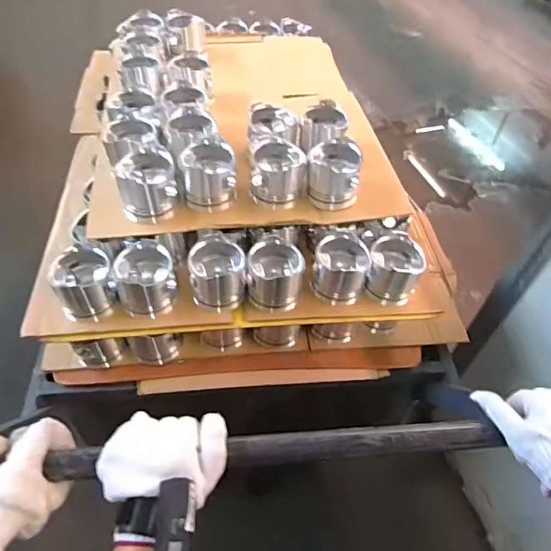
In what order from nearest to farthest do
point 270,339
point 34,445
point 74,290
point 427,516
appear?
point 34,445, point 74,290, point 270,339, point 427,516

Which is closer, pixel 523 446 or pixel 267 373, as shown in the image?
pixel 523 446

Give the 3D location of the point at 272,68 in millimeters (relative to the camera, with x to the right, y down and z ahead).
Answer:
(-7, -498, 1099)

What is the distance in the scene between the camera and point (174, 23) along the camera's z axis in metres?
1.063

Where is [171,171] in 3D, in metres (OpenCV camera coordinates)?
(-0.163, -0.162, 0.713)

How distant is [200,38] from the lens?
1096mm

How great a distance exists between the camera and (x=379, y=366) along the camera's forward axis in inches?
32.14

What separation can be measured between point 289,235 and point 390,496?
3.314 ft

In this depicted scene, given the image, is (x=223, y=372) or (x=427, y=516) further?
(x=427, y=516)

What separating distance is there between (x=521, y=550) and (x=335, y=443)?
0.955 meters

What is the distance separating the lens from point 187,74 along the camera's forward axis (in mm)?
899

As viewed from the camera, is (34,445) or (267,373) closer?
(34,445)

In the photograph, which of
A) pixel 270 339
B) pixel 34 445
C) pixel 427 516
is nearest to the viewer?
pixel 34 445

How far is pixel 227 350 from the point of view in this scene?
83.1cm

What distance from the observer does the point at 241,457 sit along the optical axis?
49.6 centimetres

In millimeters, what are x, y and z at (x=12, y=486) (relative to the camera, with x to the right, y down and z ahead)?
(-251, 202, 436)

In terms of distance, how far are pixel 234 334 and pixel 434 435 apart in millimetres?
391

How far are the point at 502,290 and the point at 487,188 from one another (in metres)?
1.429

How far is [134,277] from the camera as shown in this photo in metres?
0.717

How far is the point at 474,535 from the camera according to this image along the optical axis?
4.145 feet

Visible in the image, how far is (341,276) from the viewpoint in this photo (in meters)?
0.728

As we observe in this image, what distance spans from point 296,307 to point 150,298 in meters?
0.237

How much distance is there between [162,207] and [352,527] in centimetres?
117.8
